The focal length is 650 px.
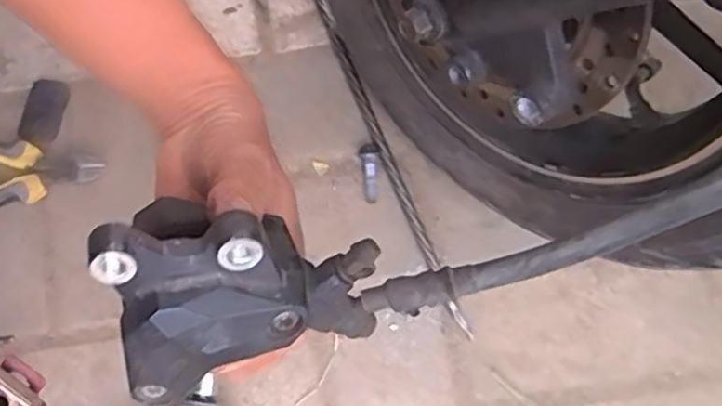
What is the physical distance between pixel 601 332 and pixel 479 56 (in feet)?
0.928

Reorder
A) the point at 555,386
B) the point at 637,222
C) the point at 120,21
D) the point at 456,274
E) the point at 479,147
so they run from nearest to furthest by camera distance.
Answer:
the point at 637,222 → the point at 456,274 → the point at 120,21 → the point at 479,147 → the point at 555,386

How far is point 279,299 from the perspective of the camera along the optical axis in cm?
23.8

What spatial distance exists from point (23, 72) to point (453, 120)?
1.132ft

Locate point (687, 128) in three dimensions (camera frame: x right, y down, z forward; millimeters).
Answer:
(158, -37, 371)

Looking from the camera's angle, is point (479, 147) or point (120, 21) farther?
point (479, 147)

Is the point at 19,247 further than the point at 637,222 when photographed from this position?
Yes

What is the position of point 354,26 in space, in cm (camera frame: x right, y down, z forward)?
(-0.8, -12.9, 49.2)

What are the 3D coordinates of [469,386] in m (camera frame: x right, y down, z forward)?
(0.076, 0.136, 0.509)

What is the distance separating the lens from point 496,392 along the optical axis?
1.673 feet

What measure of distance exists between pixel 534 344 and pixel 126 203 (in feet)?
1.082

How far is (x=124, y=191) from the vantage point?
0.501m

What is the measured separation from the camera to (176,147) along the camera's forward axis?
32.1cm

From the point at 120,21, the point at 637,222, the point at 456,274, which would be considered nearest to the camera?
the point at 637,222

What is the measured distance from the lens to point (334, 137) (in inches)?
21.08

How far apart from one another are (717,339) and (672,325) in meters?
0.032

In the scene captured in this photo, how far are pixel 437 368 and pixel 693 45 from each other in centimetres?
26.8

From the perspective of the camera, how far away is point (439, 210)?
1.775 ft

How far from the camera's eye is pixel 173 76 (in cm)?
30.7

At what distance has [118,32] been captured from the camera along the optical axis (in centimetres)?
29.5

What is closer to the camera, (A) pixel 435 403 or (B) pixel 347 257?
(B) pixel 347 257

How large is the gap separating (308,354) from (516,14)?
0.295m

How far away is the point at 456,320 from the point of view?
51.3cm
